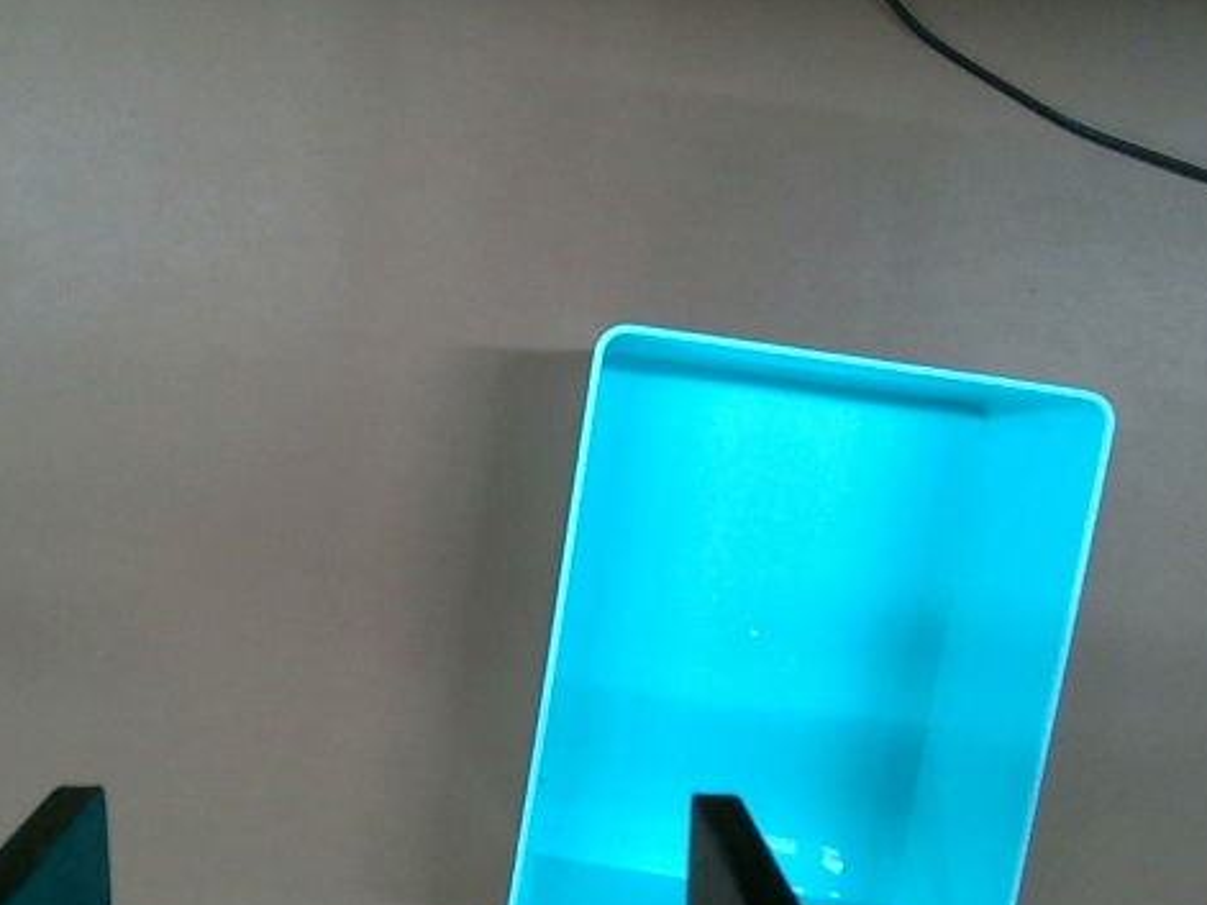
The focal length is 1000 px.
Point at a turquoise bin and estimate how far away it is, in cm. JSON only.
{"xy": [829, 549], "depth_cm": 54.7}
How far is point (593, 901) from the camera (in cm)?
52.9
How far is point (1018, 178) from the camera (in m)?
0.528
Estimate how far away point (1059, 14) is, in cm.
51.9
